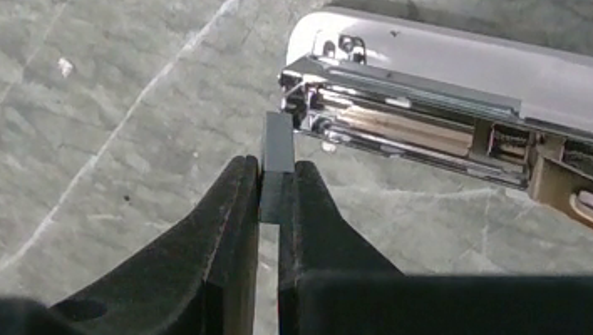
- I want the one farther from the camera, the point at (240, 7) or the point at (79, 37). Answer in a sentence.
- Out of the point at (240, 7) and the point at (79, 37), the one further from the camera is the point at (79, 37).
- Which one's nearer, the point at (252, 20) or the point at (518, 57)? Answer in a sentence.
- The nearer to the camera, of the point at (252, 20) and the point at (518, 57), is the point at (518, 57).
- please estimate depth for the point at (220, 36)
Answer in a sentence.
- Seen from the camera, the point at (220, 36) lies at a depth of 0.206m.
